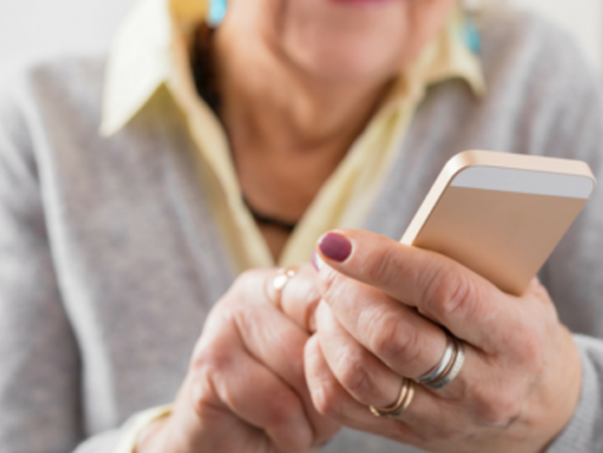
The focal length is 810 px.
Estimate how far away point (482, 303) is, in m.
0.332
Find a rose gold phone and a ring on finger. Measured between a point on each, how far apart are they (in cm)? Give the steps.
Rose gold phone: pixel (501, 212), depth ≈ 31.8 cm
Ring on finger: pixel (444, 364), depth ≈ 34.4 cm
Difference across the image ≈ 6.7 cm
Depth difference = 34.4 - 31.8 = 2.6 cm
Straight-line distance = √(difference across the image² + depth difference²) = √(6.7² + 2.6²) = 7.2 cm
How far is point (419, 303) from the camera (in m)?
0.330
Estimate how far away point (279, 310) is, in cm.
41.5
